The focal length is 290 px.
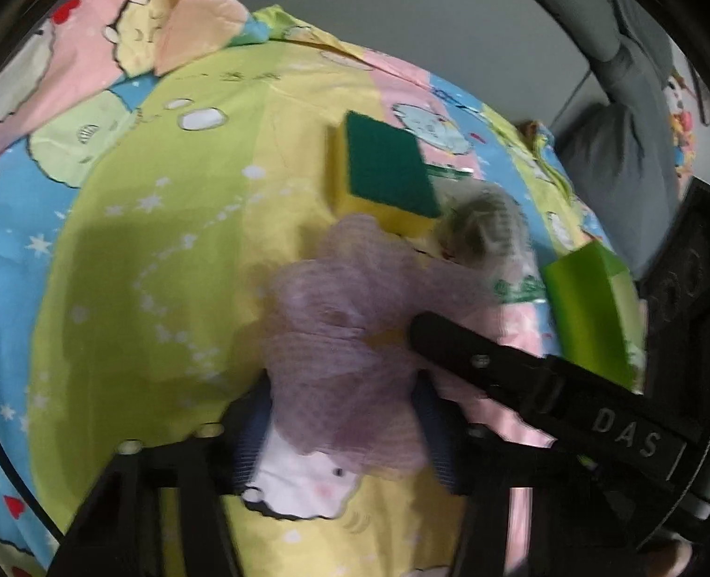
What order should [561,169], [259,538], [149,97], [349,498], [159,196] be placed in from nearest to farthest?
[259,538]
[349,498]
[159,196]
[149,97]
[561,169]

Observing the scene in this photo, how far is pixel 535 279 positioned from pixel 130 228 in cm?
25.2

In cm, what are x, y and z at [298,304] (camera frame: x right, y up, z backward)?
(-2.2, -0.6, -11.0)

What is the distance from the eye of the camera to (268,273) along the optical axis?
0.441 feet

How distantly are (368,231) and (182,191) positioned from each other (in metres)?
0.106

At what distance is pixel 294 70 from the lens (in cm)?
23.3

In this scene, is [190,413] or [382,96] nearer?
[190,413]

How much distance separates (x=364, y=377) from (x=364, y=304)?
0.028 m

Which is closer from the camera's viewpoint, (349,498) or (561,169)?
(349,498)

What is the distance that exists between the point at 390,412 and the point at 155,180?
6.79 inches

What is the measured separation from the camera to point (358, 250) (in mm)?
120

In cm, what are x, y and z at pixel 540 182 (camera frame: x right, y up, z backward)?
(30.8, 17.8, -38.4)

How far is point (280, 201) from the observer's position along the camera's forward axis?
155 millimetres

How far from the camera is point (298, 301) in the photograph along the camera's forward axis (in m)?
0.110

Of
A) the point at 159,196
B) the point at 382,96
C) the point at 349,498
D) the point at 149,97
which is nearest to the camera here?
the point at 349,498

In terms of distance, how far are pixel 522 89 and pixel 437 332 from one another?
598 millimetres

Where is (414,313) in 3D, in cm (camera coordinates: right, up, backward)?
(2.5, -1.0, -11.9)

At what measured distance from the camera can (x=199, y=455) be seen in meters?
0.060

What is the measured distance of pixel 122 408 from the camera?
0.082 meters

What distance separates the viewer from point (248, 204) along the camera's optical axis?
0.146 m

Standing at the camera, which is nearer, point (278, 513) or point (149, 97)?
point (278, 513)

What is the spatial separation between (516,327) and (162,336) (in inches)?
8.91

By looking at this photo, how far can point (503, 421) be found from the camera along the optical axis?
0.517 ft
